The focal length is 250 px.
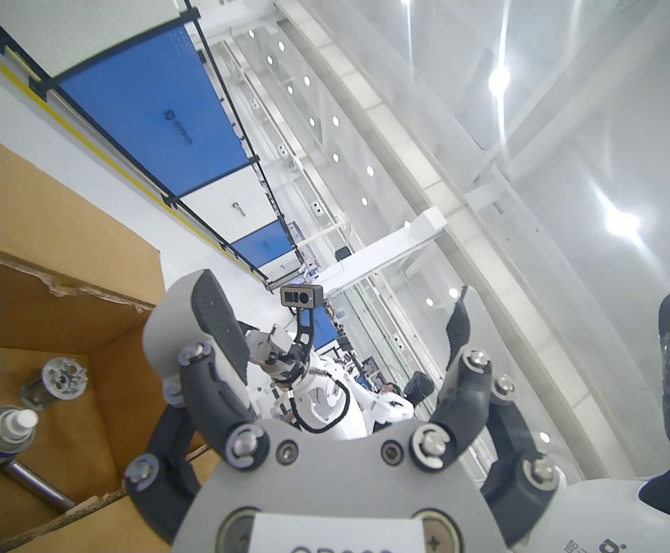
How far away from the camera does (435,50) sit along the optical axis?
700.4cm

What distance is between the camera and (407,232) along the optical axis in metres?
8.875

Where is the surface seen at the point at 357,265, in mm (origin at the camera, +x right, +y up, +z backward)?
(549, 396, -8535)

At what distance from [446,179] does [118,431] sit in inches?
386.18

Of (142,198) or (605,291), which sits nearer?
(142,198)

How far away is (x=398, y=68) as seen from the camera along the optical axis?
815.7cm

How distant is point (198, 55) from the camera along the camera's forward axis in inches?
68.66

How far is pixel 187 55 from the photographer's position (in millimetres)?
1710

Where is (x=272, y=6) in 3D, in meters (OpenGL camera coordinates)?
(-2.600, 10.165, -8.663)

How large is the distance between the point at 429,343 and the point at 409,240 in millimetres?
4281

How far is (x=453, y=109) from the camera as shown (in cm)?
764.3

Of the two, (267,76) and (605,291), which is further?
(267,76)

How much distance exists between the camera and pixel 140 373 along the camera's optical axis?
393 millimetres

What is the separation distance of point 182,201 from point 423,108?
8.648 m

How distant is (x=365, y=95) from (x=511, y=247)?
7.380 m

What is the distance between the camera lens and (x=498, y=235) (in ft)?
27.668

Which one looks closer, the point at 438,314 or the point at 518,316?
the point at 518,316
